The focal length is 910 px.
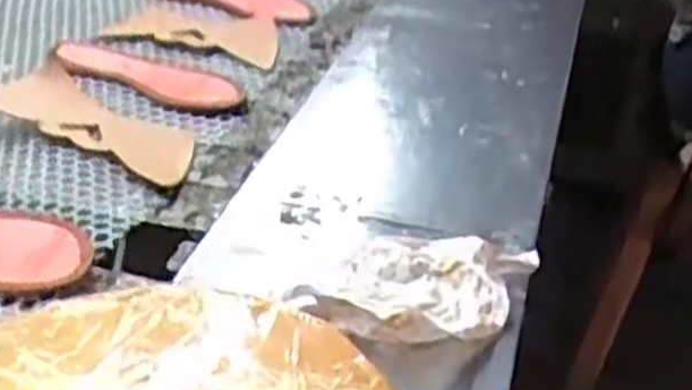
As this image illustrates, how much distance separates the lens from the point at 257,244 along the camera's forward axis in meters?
0.67

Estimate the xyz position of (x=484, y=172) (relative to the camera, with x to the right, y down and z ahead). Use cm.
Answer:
(11.7, -1.9, 76.4)

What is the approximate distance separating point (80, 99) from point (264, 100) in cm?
17.6

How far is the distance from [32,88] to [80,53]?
0.379 feet

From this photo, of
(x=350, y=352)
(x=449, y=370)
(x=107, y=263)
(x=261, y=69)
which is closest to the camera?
(x=350, y=352)

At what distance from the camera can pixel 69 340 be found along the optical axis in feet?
1.56

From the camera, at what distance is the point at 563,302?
1.38 metres

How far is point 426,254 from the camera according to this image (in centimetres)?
64.2

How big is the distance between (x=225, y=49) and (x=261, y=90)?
115 mm

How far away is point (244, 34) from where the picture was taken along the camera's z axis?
3.418ft

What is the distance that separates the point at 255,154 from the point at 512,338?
33.6 cm

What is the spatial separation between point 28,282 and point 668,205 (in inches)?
37.87

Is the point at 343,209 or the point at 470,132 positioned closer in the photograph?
the point at 343,209

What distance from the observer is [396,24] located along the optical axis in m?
1.05

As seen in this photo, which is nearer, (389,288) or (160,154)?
(389,288)

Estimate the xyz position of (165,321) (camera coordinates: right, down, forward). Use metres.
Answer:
(-0.097, 0.068, 0.491)

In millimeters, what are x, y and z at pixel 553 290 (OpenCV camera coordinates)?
(316, 146, 1372)

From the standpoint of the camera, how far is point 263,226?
684mm

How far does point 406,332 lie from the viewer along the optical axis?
561 millimetres

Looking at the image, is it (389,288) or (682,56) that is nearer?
(389,288)

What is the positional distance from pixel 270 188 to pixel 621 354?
37.24 inches

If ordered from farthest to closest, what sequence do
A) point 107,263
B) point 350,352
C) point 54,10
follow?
point 54,10 → point 107,263 → point 350,352

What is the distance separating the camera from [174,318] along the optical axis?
0.50 metres
